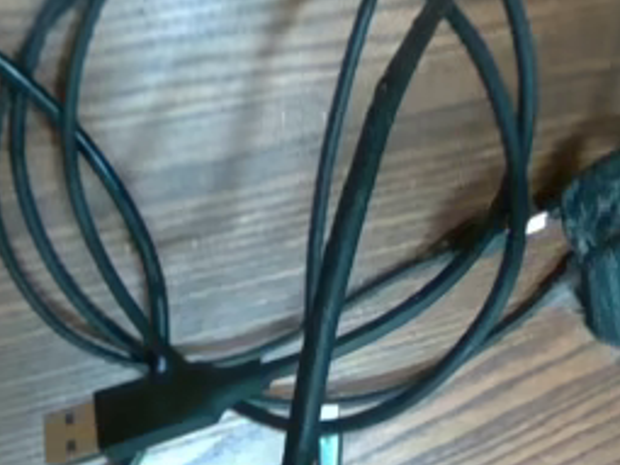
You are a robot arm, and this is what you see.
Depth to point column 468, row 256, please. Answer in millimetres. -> Around 266 mm
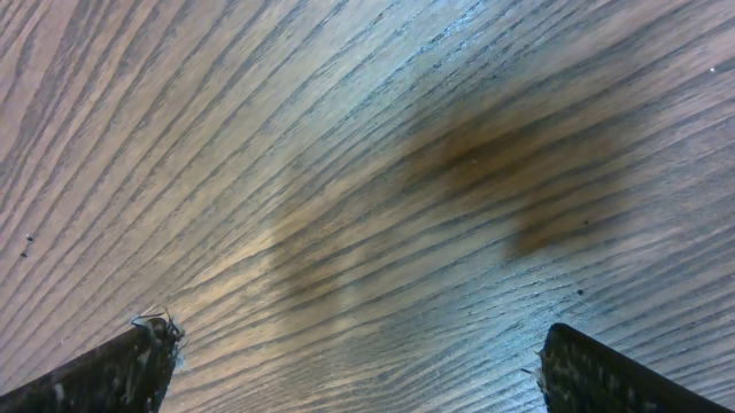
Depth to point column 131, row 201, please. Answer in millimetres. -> Around 160 mm
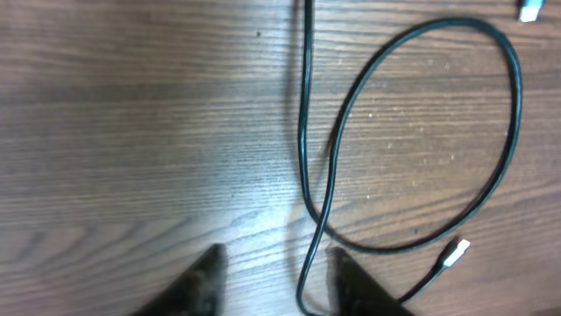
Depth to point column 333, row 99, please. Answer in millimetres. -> Around 176 mm
